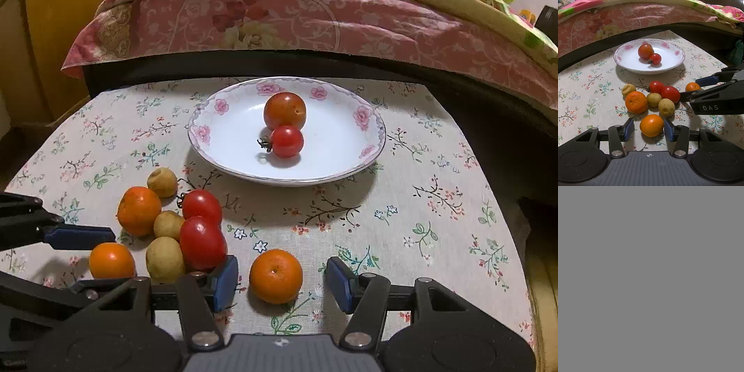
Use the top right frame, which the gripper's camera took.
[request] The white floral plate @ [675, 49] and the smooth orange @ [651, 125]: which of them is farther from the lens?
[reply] white floral plate
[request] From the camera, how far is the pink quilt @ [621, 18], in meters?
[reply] 0.287
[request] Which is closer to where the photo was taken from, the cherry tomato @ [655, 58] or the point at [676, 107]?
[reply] point at [676, 107]
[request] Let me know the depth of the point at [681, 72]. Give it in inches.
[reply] 10.1
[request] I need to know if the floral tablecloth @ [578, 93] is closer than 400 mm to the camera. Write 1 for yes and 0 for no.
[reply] 1
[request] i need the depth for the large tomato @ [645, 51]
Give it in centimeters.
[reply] 25.5
